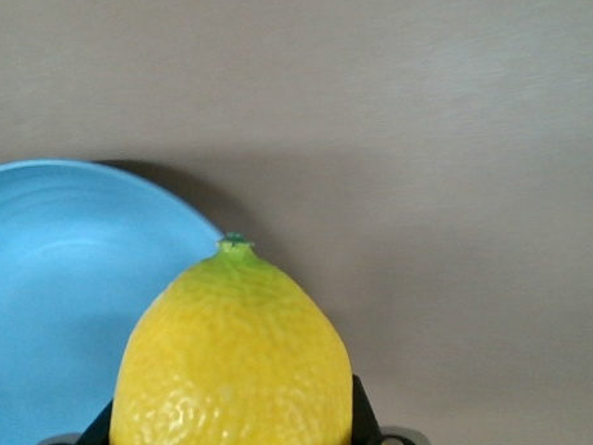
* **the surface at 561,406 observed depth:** 241 millimetres.
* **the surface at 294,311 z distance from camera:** 126 millimetres.
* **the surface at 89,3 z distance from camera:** 224 millimetres.
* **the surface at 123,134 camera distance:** 233 millimetres.
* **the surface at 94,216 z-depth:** 230 millimetres.
